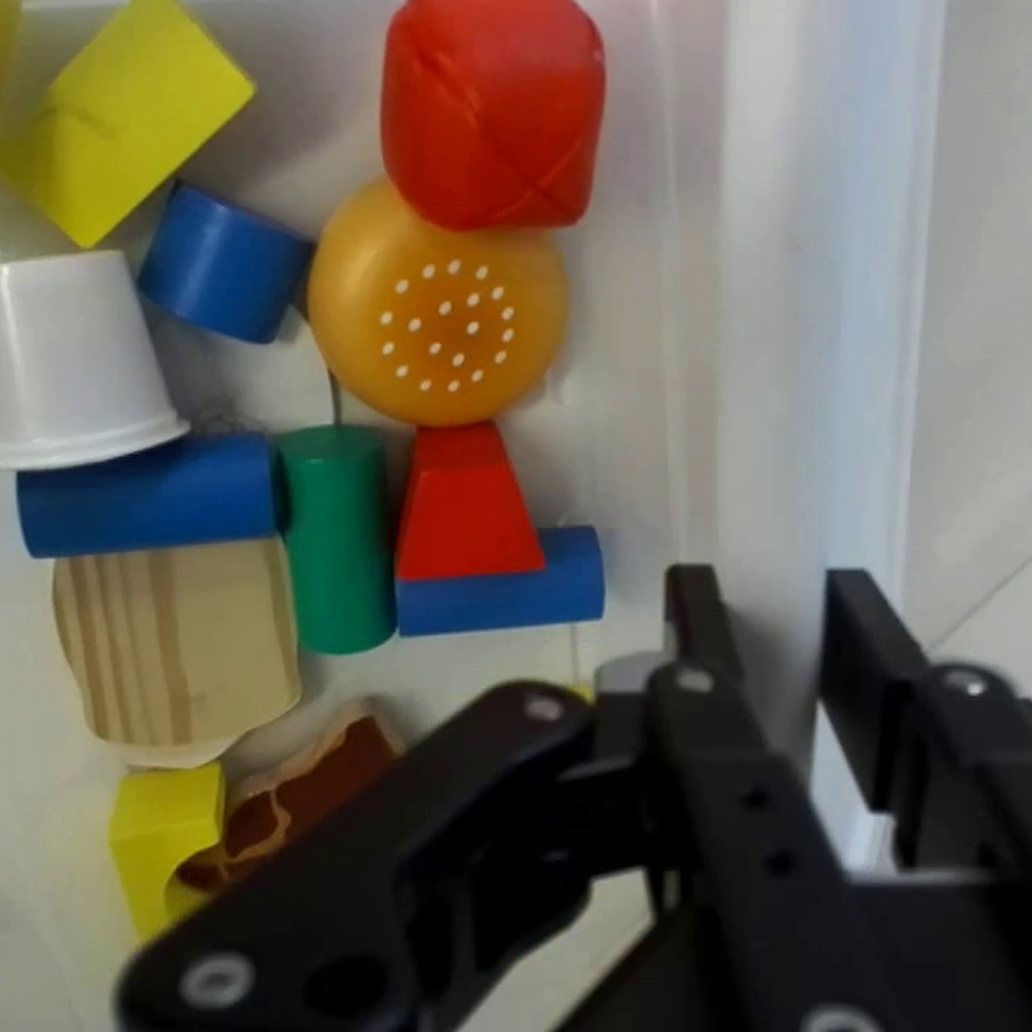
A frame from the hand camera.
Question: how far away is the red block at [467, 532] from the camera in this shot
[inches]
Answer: 11.1 in.

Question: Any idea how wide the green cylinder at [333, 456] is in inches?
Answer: 1.1 in.

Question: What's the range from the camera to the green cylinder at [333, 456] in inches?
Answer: 11.0 in.

